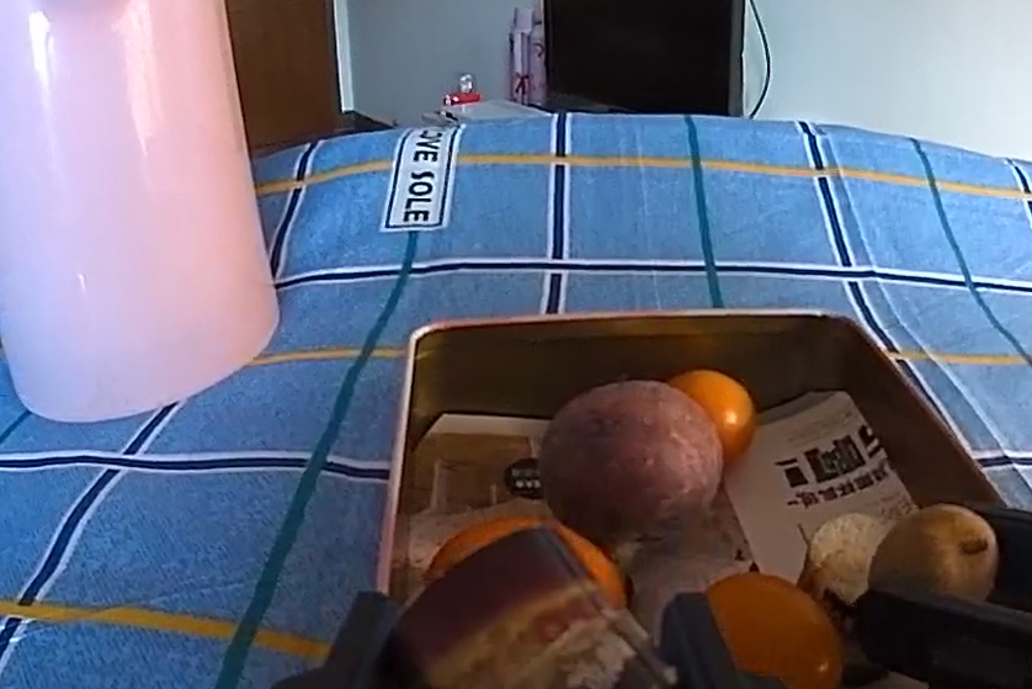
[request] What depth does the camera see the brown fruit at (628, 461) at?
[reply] 18.5 centimeters
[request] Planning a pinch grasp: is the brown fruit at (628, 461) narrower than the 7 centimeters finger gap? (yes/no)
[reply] yes
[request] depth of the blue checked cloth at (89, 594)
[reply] 19.2 centimeters
